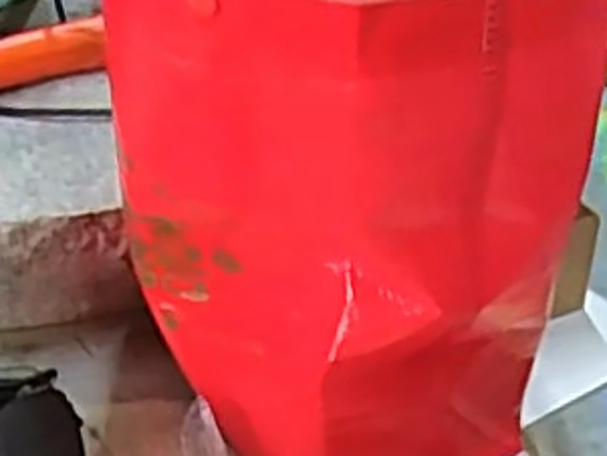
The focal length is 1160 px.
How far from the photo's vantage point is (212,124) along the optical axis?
1.608 ft

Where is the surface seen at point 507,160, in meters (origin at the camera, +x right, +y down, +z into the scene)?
(0.088, -0.029, 0.496)

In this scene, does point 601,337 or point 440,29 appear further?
point 601,337

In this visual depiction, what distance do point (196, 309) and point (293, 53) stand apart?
190 millimetres

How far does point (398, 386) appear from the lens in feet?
1.832

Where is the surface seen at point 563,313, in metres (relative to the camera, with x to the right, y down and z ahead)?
(0.167, 0.055, 0.736)

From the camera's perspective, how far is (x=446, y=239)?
50.6cm

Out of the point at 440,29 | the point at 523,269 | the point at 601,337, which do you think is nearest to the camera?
the point at 440,29

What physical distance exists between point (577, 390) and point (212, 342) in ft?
0.736

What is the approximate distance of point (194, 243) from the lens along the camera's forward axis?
0.562 meters

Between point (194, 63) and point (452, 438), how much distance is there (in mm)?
242

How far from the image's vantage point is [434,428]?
58.3 centimetres

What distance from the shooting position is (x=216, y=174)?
507mm

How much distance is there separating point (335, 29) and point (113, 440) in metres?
0.292

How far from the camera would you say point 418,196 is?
19.17 inches

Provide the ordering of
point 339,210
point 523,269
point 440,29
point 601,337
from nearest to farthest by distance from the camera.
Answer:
point 440,29 → point 339,210 → point 523,269 → point 601,337

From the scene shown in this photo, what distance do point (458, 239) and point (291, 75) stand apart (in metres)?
0.112

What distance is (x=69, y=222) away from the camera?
2.226 feet

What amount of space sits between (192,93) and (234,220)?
6.6cm

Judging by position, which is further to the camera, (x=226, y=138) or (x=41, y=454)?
(x=41, y=454)

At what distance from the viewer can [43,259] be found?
0.689m

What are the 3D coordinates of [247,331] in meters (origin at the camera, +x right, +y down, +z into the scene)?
(-0.028, 0.052, 0.583)

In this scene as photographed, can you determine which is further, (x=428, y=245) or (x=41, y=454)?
(x=41, y=454)
